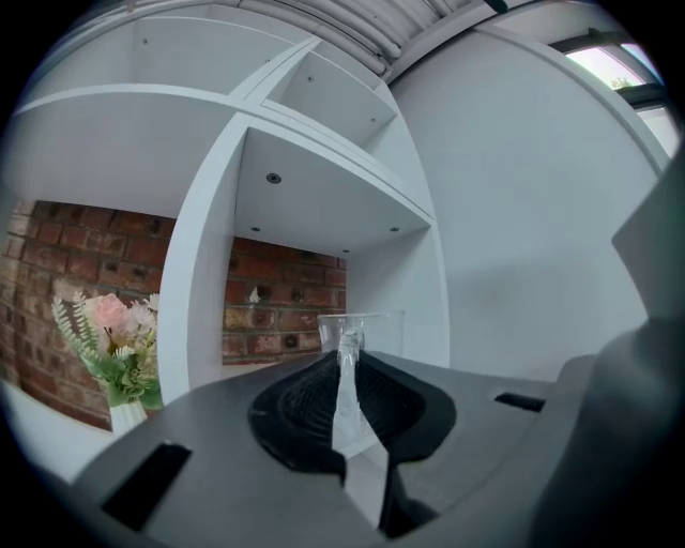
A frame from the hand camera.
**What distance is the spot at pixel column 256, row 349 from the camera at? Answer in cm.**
32.0 cm

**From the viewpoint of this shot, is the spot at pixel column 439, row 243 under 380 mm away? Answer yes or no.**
yes

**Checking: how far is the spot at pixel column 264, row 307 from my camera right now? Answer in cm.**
35.0 cm

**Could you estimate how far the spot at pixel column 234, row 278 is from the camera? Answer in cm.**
32.0 cm

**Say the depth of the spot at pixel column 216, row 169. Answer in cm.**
7.0 cm

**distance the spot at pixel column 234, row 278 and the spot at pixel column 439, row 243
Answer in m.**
0.410 m

